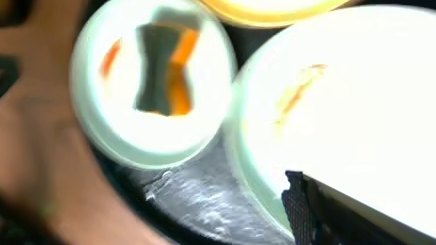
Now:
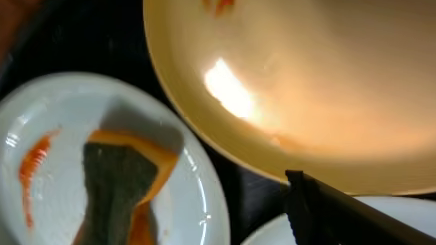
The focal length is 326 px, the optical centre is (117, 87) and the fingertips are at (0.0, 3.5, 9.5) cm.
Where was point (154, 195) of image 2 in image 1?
[185, 55]
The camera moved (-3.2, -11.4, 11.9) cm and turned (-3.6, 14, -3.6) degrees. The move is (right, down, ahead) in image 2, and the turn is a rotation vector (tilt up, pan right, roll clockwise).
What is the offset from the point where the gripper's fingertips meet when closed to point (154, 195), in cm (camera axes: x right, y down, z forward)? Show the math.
Match in image 1: (185, 55)
Lens distortion: small
With the camera's turn undone = (185, 55) rotated by (3.6, -14, 3.6) degrees = (107, 37)
Disparity in y = 37 - 195 = -158 px
Pixels from centre = 37 - 87 = -50 px
Depth = (focal length × move down - pixels from centre × move ahead) / disparity = (326 × (-11.4) - (-50) × 11.9) / (-158) = (-3716.4 - (-595)) / (-158) = -3121.4 / (-158) = 19.8 cm
Right of the camera = (x - centre x) × depth / focal length = (154 - 117) × 19.8 / 326 = 2.2 cm
Down from the camera = (y - centre y) × depth / focal length = (195 - 87) × 19.8 / 326 = 6.6 cm
Offset = (right, down, depth) - fingertips = (2.2, 6.6, 19.8) - (0.0, 3.5, 9.5) = (2.2, 3.1, 10.3) cm
Would the fingertips close on that exact spot? no
